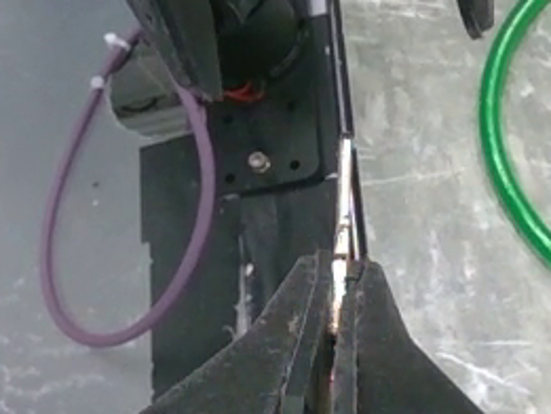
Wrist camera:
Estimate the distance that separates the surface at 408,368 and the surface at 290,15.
47 centimeters
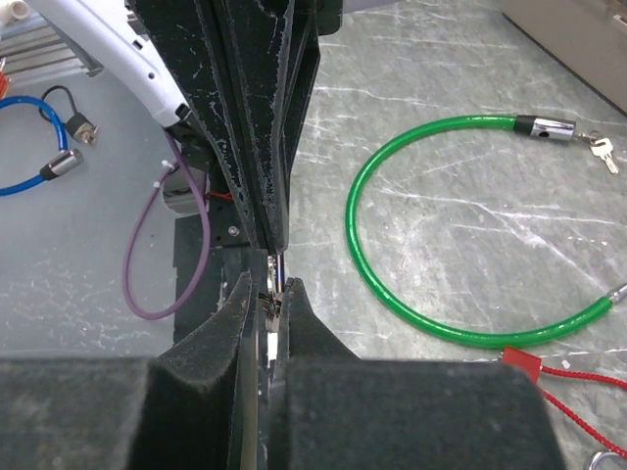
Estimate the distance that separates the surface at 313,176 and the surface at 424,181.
13 centimeters
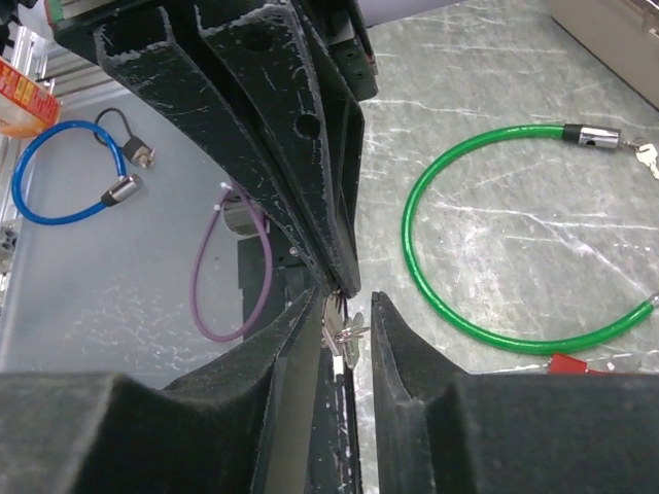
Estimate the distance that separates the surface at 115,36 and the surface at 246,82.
3 centimeters
